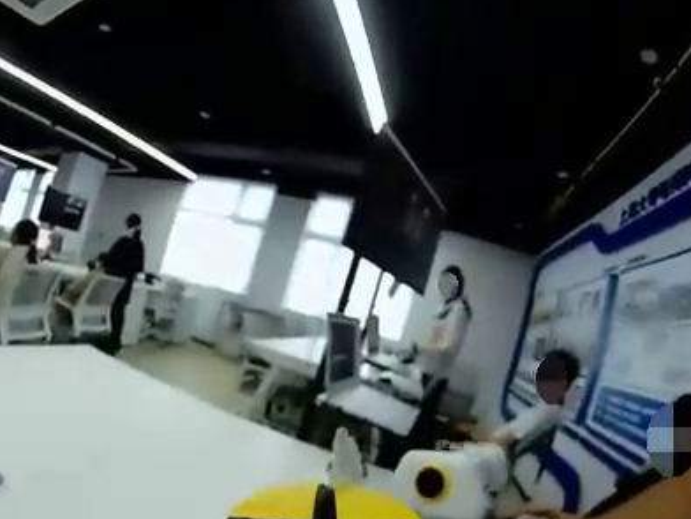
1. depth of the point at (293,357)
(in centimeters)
Around 219.7 cm.
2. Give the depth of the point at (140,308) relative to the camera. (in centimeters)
390.1 cm or so.
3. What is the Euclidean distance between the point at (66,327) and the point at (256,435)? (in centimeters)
approx 263.1 cm
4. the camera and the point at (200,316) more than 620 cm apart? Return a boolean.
False
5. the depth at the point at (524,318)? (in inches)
Looks like 158.2 in.
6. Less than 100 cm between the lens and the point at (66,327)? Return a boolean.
False
